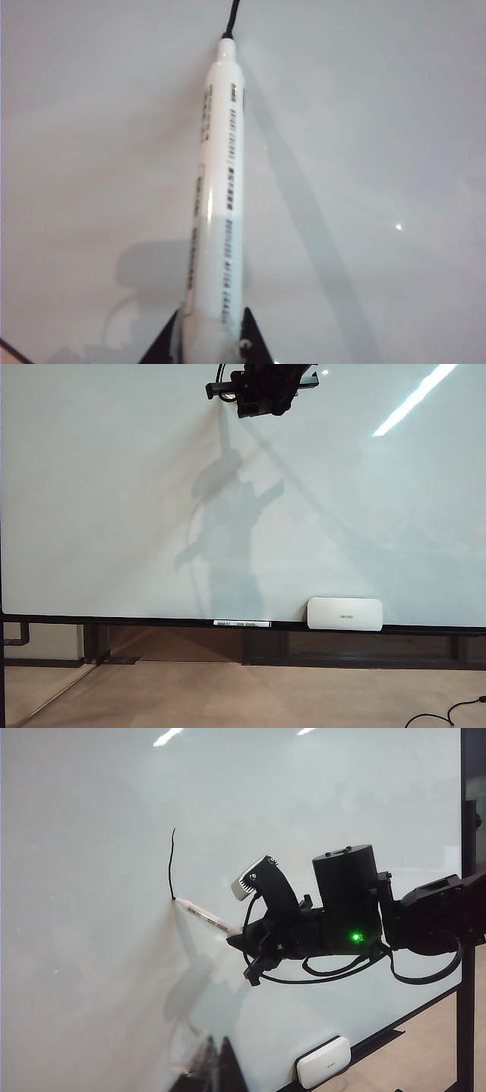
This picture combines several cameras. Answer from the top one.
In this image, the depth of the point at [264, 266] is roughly 20 cm.
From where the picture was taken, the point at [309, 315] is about 19 cm away.
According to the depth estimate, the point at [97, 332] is 29 cm from the camera.
